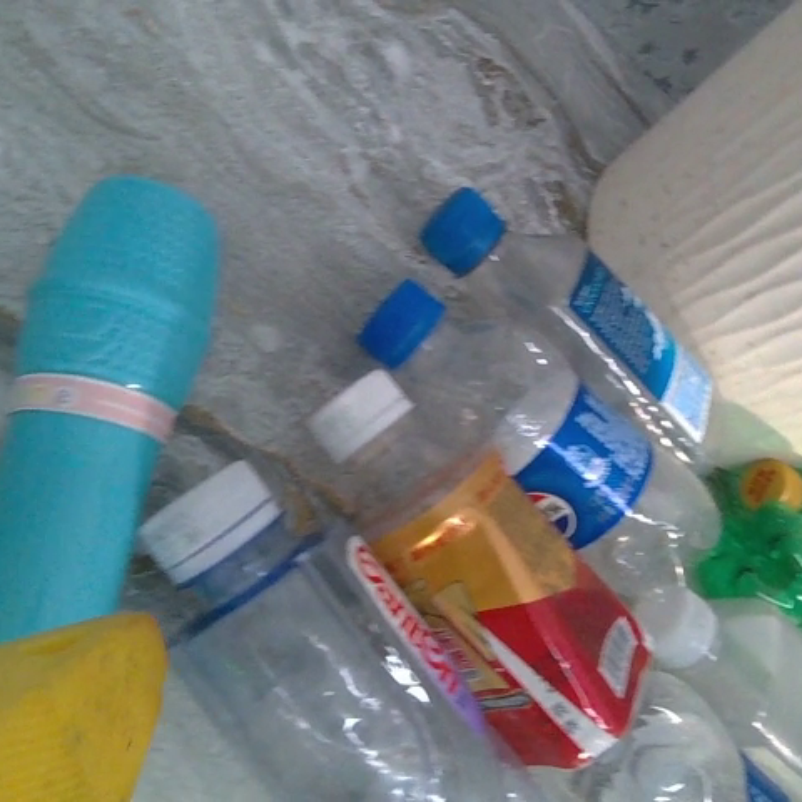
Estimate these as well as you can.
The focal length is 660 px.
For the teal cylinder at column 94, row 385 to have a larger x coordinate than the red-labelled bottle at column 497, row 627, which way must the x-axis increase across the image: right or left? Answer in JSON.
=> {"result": "left"}
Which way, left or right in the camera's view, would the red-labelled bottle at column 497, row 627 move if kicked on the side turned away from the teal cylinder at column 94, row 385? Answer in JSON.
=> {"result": "left"}
